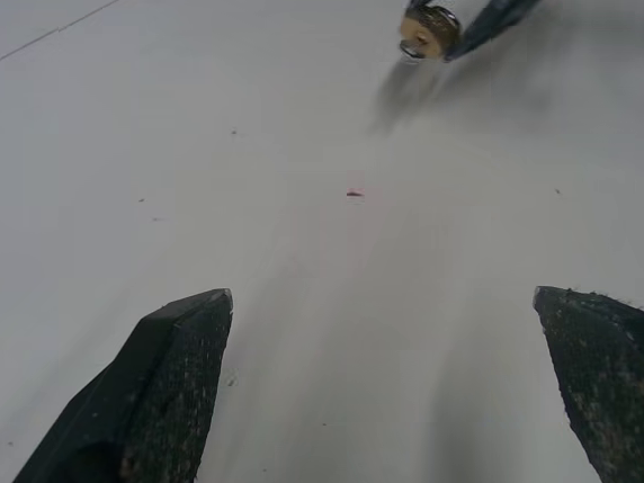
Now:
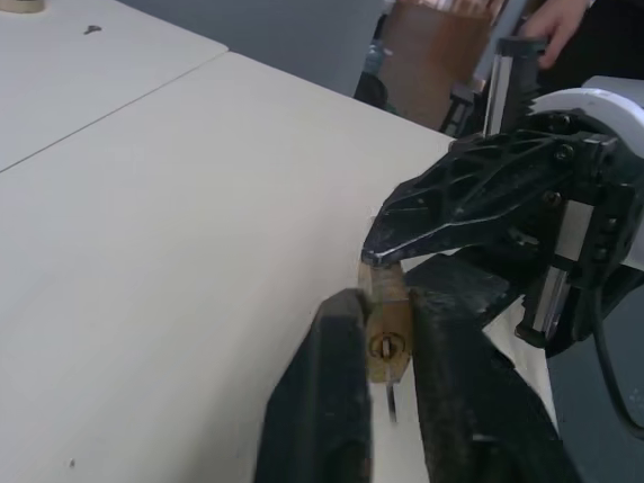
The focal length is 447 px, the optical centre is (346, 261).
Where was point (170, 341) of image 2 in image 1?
[299, 65]
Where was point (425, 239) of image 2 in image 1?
moved
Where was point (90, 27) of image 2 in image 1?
out of view
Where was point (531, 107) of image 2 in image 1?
out of view
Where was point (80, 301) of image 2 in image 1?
[227, 38]
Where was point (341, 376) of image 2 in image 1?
on the gripper
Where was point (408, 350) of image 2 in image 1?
on the gripper
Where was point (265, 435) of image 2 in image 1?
on the gripper
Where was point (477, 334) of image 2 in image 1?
on the gripper
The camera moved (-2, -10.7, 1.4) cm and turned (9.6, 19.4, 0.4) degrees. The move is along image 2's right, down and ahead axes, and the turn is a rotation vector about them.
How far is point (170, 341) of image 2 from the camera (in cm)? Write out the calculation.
Same point in image 1: (299, 65)
Lens distortion: small
With the camera's turn undone = (299, 65) rotated by (-9.6, -19.4, -0.4) degrees = (140, 136)
Shift in y = 136 - 341 = -205 px
Pixels from centre = 136 - 261 = -125 px
Depth = (focal length × move down - pixels from centre × move ahead) / shift = (447 × (-10.7) - (-125) × 1.4) / (-205) = (-4782.9 - (-175)) / (-205) = -4607.9 / (-205) = 22.5 cm
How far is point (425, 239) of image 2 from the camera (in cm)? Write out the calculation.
Same point in image 1: it moved, so can't triangulate
Estimated depth ≈ 10.2 cm
